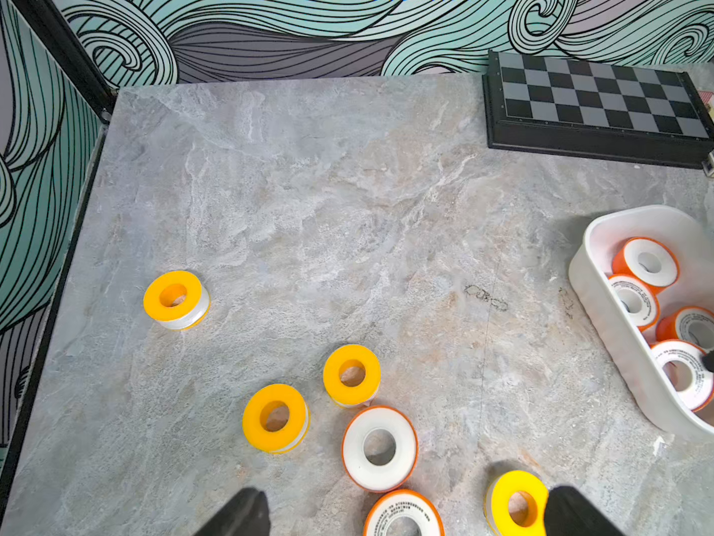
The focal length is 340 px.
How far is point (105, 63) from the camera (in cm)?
52.6
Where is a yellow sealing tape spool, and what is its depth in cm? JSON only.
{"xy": [277, 394], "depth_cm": 33.7}
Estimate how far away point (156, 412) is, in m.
0.346
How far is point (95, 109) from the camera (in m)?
0.518
